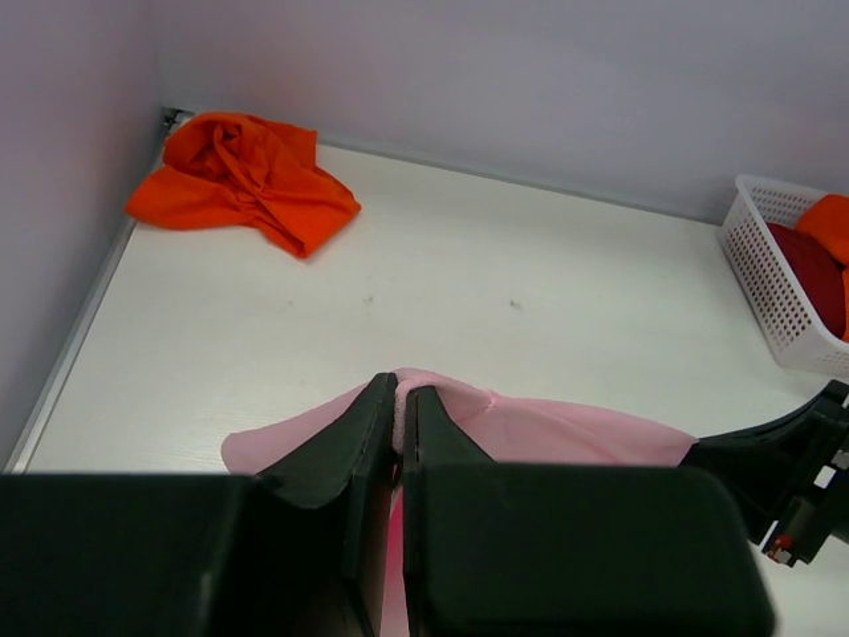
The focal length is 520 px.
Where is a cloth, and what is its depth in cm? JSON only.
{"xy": [236, 169], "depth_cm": 62.6}
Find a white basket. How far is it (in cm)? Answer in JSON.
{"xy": [800, 341], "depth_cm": 68.5}
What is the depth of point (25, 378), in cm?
47.6
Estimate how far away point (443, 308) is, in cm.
65.1
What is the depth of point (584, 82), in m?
0.73
